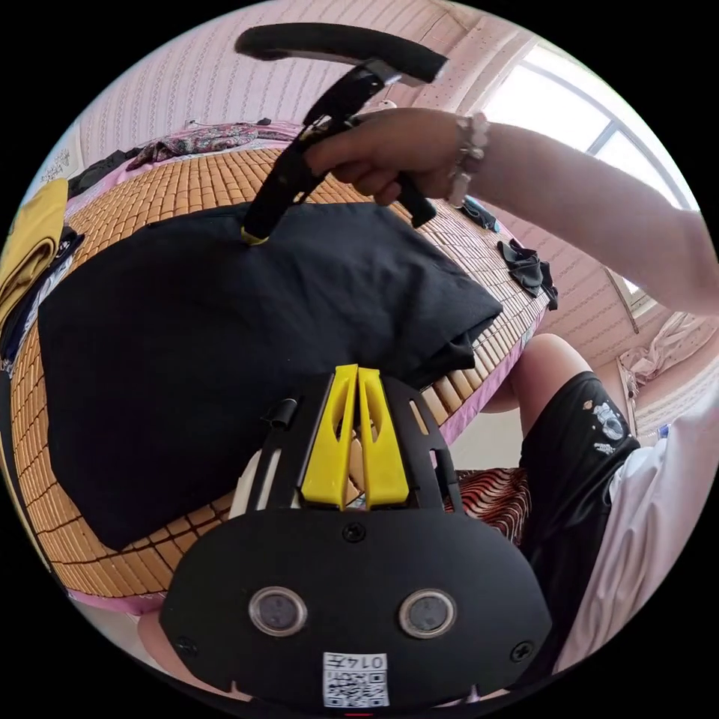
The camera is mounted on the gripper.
Depth estimate for the point at (272, 391), please. -> 5.5 inches
How far away from the viewer does the point at (225, 332) sit? -> 5.5 inches
How far does the camera sit from the point at (386, 219)? -> 11.9 inches
How far does the point at (335, 238) lie from the point of view of this shot? -> 9.4 inches
Straight-line distance, the point at (335, 238) to the point at (386, 219)? -> 5.0 inches
Please tell me the depth of the point at (268, 329) as seen from the camera. -> 6.1 inches
